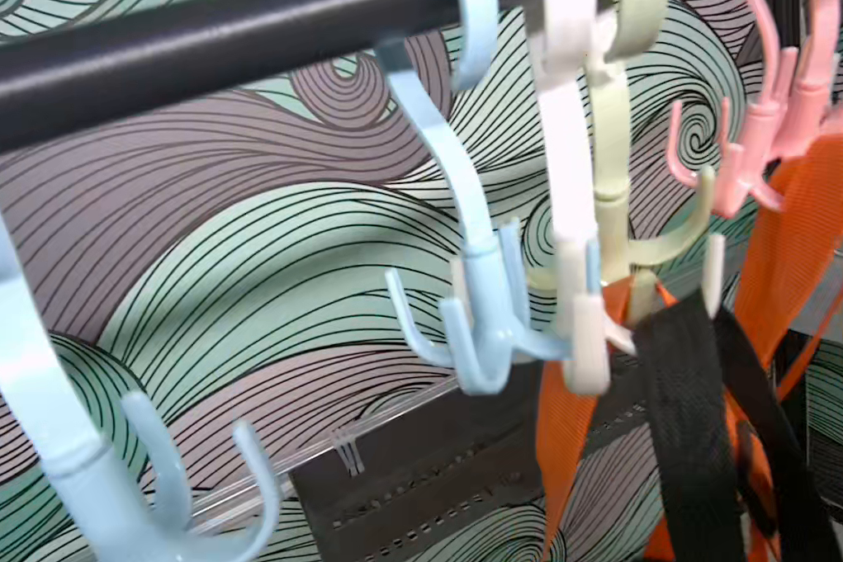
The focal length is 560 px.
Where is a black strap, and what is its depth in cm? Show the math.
Position in the image: (678, 356)
Edge pixels: (660, 476), (733, 465)
Span in the image = √((733 - 660)² + (476 - 465)²) = 74 px
True span ≈ 2.4 cm
Depth = focal length × true span / span in the image = 560 × 2.4 / 74 = 18.2 cm
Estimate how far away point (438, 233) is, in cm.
60.5
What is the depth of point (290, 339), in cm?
56.7
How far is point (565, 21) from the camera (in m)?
0.146
